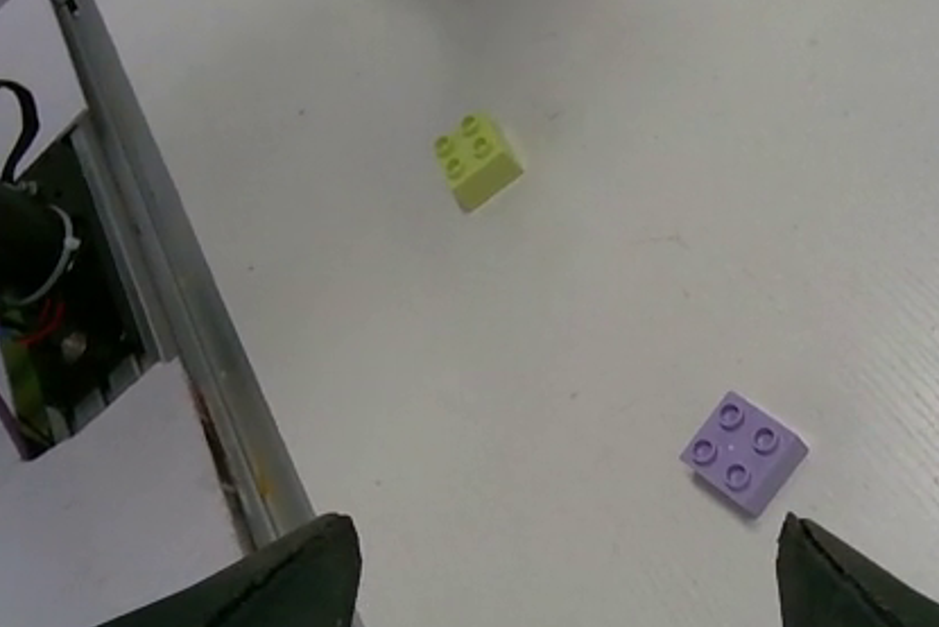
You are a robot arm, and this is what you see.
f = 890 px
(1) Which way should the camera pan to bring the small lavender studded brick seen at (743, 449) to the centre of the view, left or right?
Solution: right
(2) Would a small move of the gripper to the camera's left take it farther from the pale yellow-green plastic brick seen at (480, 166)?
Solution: no
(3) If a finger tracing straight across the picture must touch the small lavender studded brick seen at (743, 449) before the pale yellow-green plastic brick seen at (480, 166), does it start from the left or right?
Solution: right
